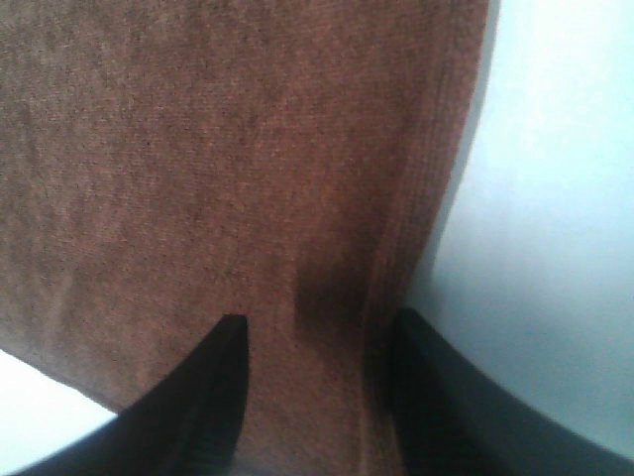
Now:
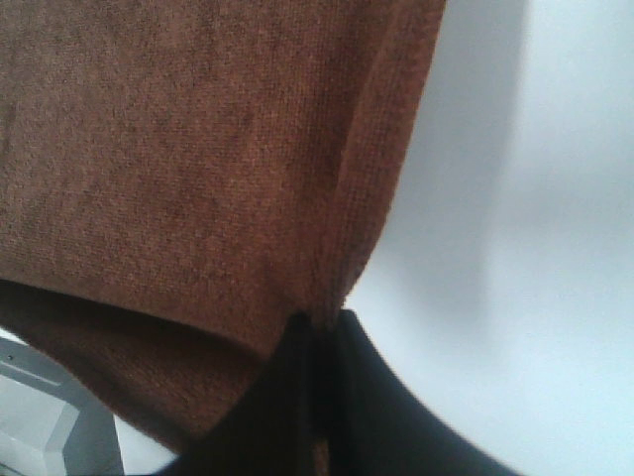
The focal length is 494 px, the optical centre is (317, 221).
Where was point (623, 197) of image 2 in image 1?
out of view
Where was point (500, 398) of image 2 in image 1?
out of view
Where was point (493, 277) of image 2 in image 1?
out of view
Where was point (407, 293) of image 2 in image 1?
out of view
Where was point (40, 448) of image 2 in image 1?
out of view
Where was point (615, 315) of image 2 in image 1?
out of view
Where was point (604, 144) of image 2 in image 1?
out of view
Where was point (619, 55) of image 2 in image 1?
out of view
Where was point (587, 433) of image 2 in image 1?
out of view
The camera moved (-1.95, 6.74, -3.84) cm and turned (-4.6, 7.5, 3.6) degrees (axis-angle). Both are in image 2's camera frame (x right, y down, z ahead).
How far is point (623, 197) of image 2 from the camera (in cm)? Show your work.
In image 1: out of view, so can't triangulate
Depth by eye: about 14.5 cm
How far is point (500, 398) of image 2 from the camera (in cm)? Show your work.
In image 1: out of view, so can't triangulate
Depth by eye: about 18.3 cm
